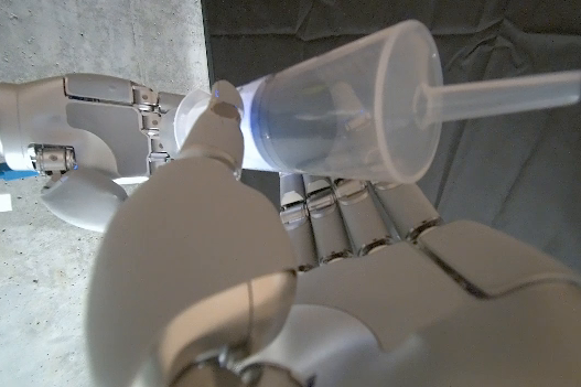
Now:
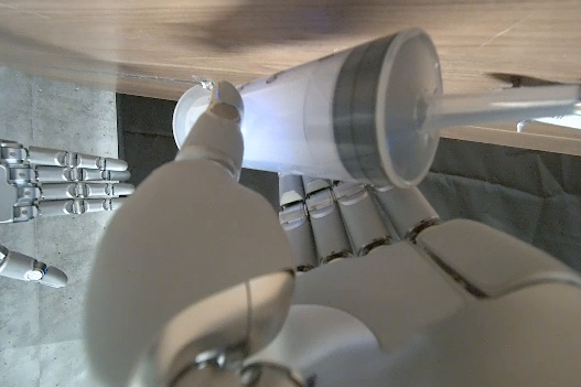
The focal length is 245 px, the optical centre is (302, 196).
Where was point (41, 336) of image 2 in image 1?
hidden
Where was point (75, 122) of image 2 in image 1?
[167, 27]
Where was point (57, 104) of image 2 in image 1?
[150, 5]
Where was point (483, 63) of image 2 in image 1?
out of view
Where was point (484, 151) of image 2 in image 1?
out of view
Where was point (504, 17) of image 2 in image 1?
out of view
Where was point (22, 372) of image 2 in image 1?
hidden
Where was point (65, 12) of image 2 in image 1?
out of view
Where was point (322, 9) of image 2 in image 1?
out of view
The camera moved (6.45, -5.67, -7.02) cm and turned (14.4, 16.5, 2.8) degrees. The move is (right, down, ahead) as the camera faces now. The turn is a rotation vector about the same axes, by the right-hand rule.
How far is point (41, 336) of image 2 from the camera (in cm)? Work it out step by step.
In image 1: hidden, so can't triangulate
Depth by eye: about 79.3 cm
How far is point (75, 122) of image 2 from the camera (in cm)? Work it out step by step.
In image 1: (167, 27)
Lens distortion: small, but non-square pixels can throw off triangulation
Depth by eye: about 76.5 cm
